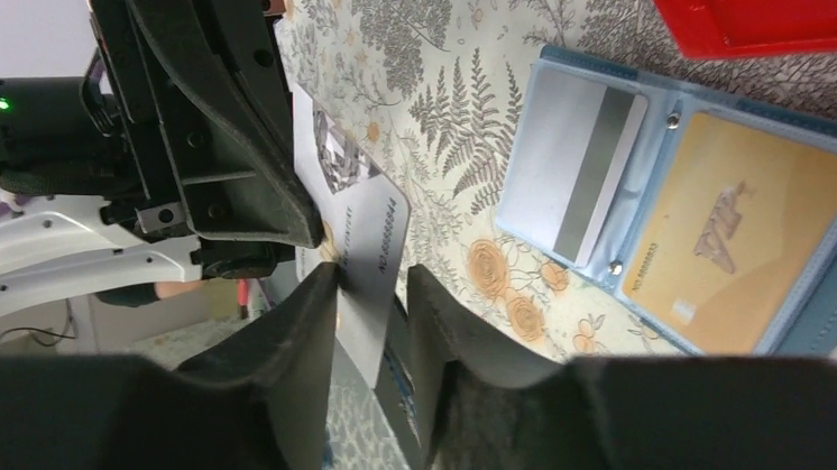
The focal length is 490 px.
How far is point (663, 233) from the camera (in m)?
0.200
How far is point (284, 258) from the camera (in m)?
0.518
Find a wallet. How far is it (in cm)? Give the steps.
Position in the image: (675, 186)
Opposite edges: (654, 328), (718, 92)
Size in the image = √((718 − 654)² + (328 − 92)²) = 245 px
Physical size ≈ 10.0 cm
Distance from the camera = focal length × physical size / size in the image = 490 × 10.0 / 245 = 20.0 cm
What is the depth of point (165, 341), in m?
2.343
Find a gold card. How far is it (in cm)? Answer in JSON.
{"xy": [752, 195], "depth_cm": 16.8}
